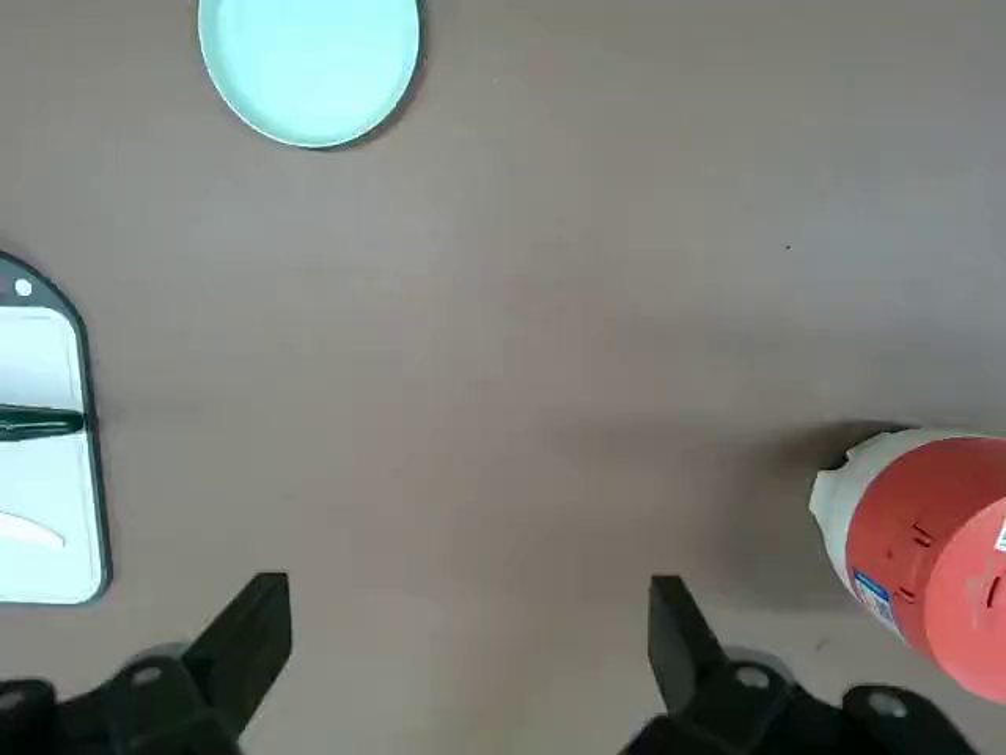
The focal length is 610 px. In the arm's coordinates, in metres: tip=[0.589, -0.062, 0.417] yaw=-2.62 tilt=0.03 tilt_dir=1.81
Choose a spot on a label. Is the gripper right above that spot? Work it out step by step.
Label: pixel (871, 593)
Going straight down, the gripper lands at: (508, 370)
Gap right in the picture ~ 0.284 m
Gap up in the picture ~ -0.162 m
Picture right, in the arm's axes = (cos(yaw), sin(yaw)) = (cos(-2.62), sin(-2.62)) = (-0.867, -0.498)
Picture up, in the arm's axes = (-sin(yaw), cos(yaw)) = (0.498, -0.867)
Move = gap right * picture right + gap up * picture up = 0.284 * (-0.867, -0.498) + (-0.162) * (0.498, -0.867) = (-0.327, -0.001) m
Target = tip + move = (0.589, -0.062) + (-0.327, -0.001) = (0.262, -0.063) m
Length of the move = sqrt((-0.327)**2 + (-0.001)**2) = 0.327 m
Lined up (within 0.02 m)? 0.327 >= 0.02, so no
